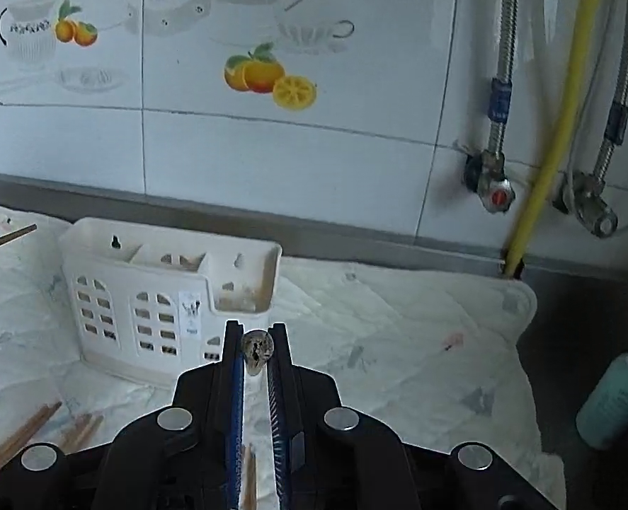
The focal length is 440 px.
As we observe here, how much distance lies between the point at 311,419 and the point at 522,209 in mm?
464

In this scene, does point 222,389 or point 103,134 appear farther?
point 103,134

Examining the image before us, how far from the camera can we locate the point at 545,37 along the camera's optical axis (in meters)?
0.368

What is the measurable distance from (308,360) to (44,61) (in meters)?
0.488

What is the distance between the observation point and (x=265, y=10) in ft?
1.292

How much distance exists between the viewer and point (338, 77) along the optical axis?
422mm

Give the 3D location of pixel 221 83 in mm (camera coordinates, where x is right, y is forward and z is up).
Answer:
(-97, 437, 185)

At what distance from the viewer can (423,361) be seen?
0.480 m

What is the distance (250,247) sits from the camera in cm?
38.9

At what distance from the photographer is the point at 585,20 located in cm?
29.9

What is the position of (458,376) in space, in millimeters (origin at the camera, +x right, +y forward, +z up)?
(166, 464, -138)

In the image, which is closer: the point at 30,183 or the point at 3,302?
the point at 3,302

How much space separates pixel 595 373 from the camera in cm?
47.9

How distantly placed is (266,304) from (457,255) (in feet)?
0.773

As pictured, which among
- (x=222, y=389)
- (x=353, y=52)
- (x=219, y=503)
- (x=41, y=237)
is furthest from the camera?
(x=41, y=237)

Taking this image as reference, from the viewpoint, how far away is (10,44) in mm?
423

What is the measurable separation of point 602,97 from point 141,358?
0.538 metres

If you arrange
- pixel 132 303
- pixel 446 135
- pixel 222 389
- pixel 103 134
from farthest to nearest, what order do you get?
pixel 103 134 → pixel 446 135 → pixel 132 303 → pixel 222 389

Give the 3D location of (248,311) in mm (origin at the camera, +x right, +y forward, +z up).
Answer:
(-53, 358, -47)

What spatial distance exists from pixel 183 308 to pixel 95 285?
84mm

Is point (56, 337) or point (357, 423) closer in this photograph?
point (357, 423)

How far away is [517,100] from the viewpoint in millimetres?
405

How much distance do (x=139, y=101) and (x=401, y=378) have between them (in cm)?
43.0
